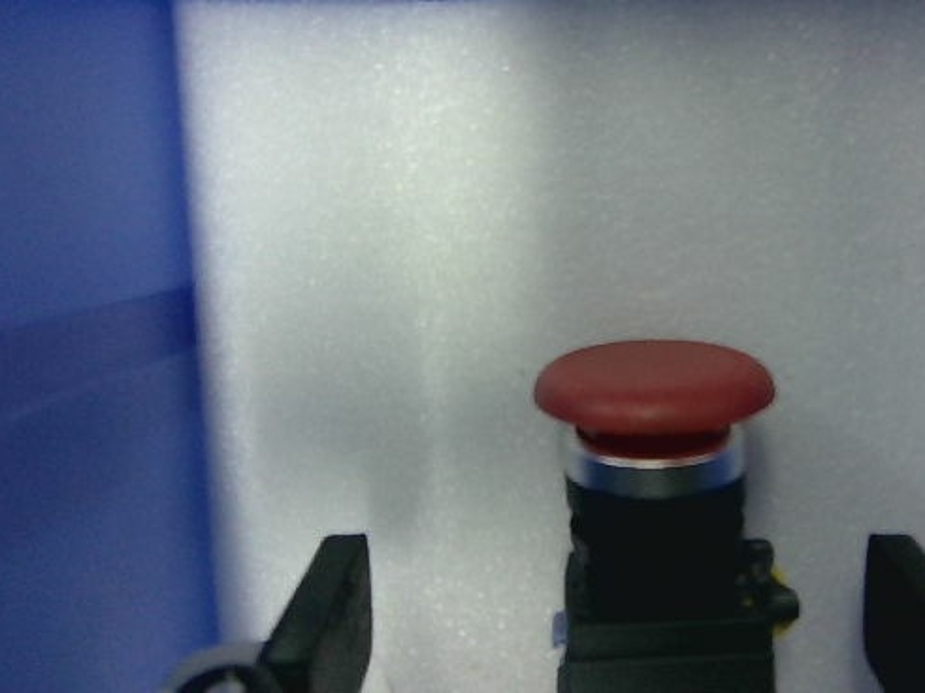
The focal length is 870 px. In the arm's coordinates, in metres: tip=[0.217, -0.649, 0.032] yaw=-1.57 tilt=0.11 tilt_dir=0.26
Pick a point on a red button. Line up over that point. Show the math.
Red button: at (652, 449)
Spot straight below the gripper: (626, 557)
Offset right in the image ≈ 0.003 m
Offset up in the image ≈ 0.027 m
Image right, in the arm's axes = (cos(yaw), sin(yaw)) = (cos(-1.57), sin(-1.57)) = (0.001, -1.000)
Image up, in the arm's axes = (-sin(yaw), cos(yaw)) = (1.000, 0.001)
Move = offset right × image right + offset up × image up = 0.003 × (0.001, -1.000) + 0.027 × (1.000, 0.001) = (0.027, -0.003) m
Goal = tip + move = (0.217, -0.649) + (0.027, -0.003) = (0.244, -0.652) m
Length of the move = √(0.027² + (-0.003)²) = 0.027 m
Lined up before the move (within 0.02 m)? 0.027 ≥ 0.02, so no
